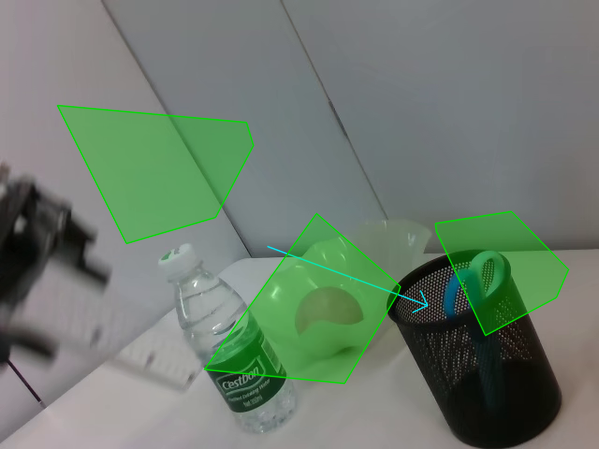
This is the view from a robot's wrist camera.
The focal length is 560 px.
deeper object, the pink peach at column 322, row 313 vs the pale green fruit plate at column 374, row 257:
The pale green fruit plate
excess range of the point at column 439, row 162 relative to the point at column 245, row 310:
9.7 cm
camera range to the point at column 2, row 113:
80.1 cm
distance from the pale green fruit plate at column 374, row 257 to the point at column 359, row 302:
6.0 cm
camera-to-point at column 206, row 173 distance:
97.3 cm
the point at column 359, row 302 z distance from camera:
63.0 cm
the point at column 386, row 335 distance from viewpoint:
55.0 cm
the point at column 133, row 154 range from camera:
90.9 cm
